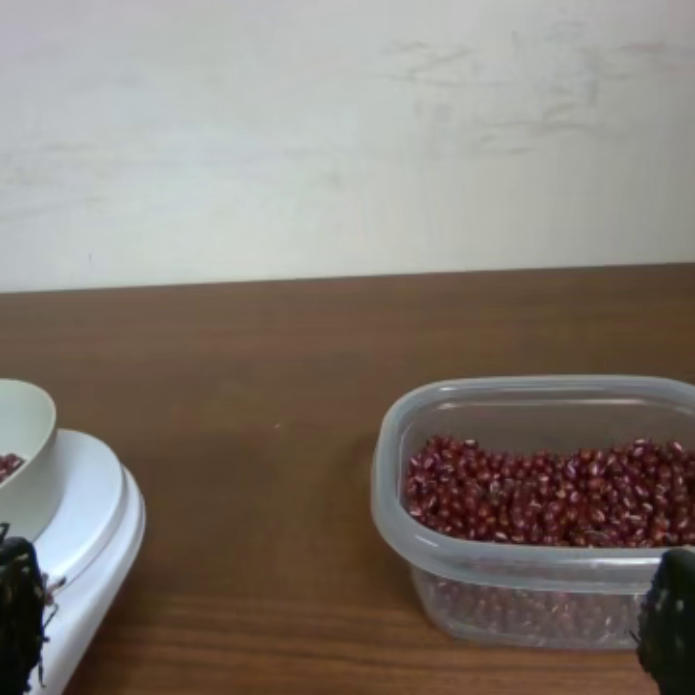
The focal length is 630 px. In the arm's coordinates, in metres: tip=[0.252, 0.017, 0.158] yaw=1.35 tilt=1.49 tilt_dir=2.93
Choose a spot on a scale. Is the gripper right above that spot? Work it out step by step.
Scale: pixel (89, 541)
Spot straight below the gripper: below the picture
Gap right in the picture ~ -0.137 m
Gap up in the picture ~ 0.145 m
Picture right, in the arm's axes = (cos(yaw), sin(yaw)) = (cos(1.35), sin(1.35)) = (0.219, 0.976)
Picture up, in the arm's axes = (-sin(yaw), cos(yaw)) = (-0.976, 0.219)
Move = gap right * picture right + gap up * picture up = -0.137 * (0.219, 0.976) + 0.145 * (-0.976, 0.219) = (-0.172, -0.102) m
Goal = tip + move = (0.252, 0.017) + (-0.172, -0.102) = (0.080, -0.085) m
Length of the move = sqrt((-0.172)**2 + (-0.102)**2) = 0.200 m
Lined up (within 0.02 m)? 0.200 >= 0.02, so no
